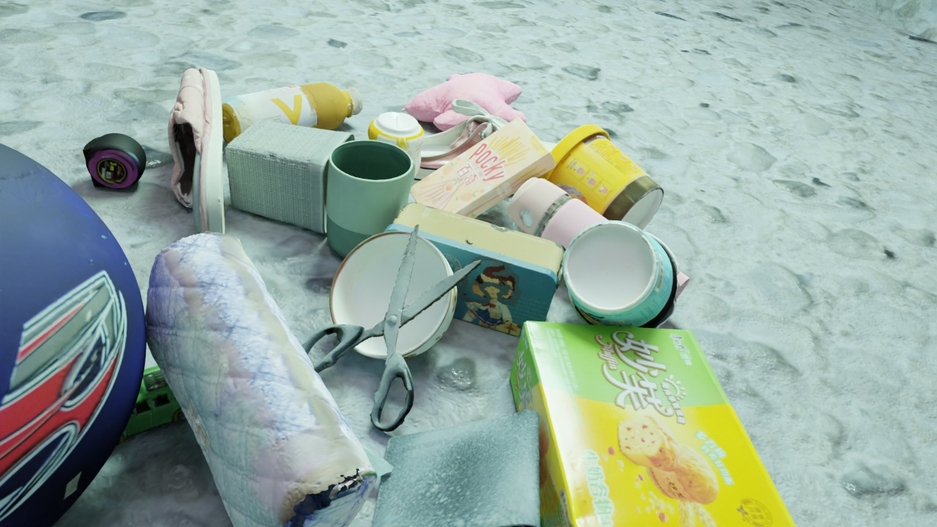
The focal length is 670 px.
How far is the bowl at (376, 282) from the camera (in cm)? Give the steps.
Edges: (329, 295), (457, 295)
Real size across the line of sight ≈ 11.4 cm
Size in pixels = 457 − 329 = 128 px
Distance = focal length × real size ÷ size in pixels = 670 × 11.4 ÷ 128 = 59.7 cm
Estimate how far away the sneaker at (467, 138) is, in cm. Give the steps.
Edges: (416, 179), (507, 121)
Real size across the line of sight ≈ 13.8 cm
Size in pixels = √((507 − 416)² + (179 − 121)²) = 108 px
Distance = focal length × real size ÷ size in pixels = 670 × 13.8 ÷ 108 = 85.6 cm
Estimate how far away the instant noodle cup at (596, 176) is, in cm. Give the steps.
Edges: (555, 144), (657, 211)
Real size across the line of sight ≈ 14.4 cm
Size in pixels = √((657 − 555)² + (211 − 144)²) = 122 px
Distance = focal length × real size ÷ size in pixels = 670 × 14.4 ÷ 122 = 79.1 cm
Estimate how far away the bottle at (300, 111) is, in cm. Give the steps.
Edges: (222, 118), (361, 102)
Real size across the line of sight ≈ 18.0 cm
Size in pixels = √((361 − 222)² + (118 − 102)²) = 140 px
Distance = focal length × real size ÷ size in pixels = 670 × 18.0 ÷ 140 = 86.1 cm
